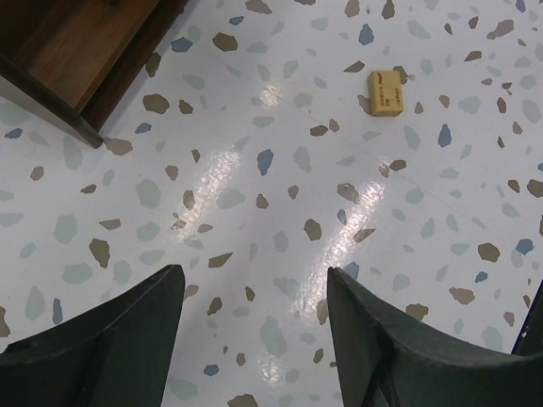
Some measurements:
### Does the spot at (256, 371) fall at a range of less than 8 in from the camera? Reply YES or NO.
NO.

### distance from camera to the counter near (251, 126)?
10.7 in.

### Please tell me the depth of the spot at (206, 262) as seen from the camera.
10.0 in.

